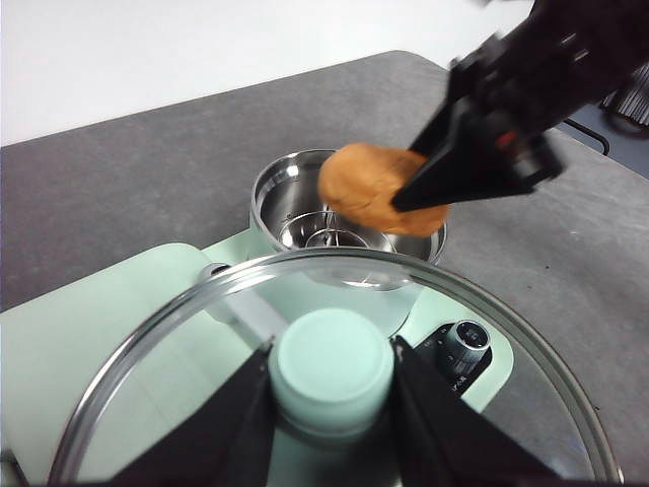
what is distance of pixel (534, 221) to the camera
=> 64.0 centimetres
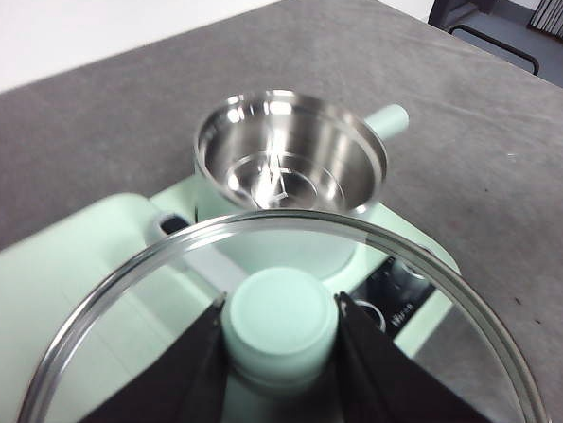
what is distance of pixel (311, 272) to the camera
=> 35.4 centimetres
